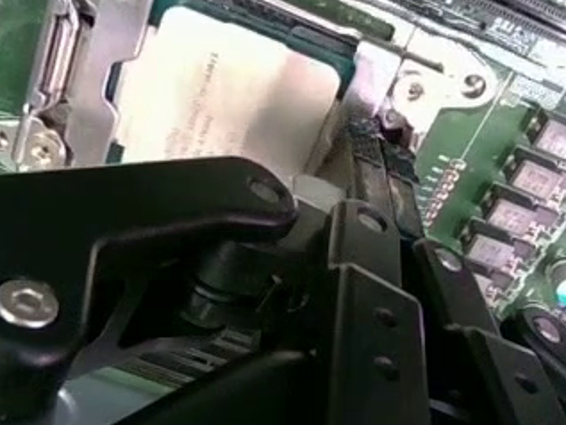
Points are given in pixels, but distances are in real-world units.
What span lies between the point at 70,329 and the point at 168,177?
0.116ft

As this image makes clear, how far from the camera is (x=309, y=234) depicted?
0.381 ft

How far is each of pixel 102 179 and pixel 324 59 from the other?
0.217 ft

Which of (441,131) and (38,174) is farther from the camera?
(441,131)

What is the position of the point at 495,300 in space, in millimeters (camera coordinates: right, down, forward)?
(54, 23, 179)

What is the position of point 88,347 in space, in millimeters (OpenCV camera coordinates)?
(-25, 17, 93)

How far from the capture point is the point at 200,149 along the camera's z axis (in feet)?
0.514

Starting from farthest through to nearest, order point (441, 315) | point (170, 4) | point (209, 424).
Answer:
point (170, 4), point (441, 315), point (209, 424)

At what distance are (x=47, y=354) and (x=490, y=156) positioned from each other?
117 millimetres

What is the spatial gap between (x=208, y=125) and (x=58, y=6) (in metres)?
0.038

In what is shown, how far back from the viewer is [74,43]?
0.149m

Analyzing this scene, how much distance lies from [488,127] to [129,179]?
89 mm

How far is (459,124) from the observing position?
0.156 meters

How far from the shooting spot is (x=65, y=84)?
0.508 feet

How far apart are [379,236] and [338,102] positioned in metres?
0.046

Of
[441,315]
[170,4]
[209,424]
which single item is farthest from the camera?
[170,4]

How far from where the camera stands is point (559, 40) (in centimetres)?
14.4

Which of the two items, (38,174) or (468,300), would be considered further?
(468,300)

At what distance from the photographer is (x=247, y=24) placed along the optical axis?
0.473 ft

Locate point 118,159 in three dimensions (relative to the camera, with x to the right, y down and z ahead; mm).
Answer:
(-37, -12, 161)

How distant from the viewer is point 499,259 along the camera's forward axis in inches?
6.51

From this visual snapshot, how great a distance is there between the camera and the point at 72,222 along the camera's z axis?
8.6 cm

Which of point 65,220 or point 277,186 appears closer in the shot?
point 65,220
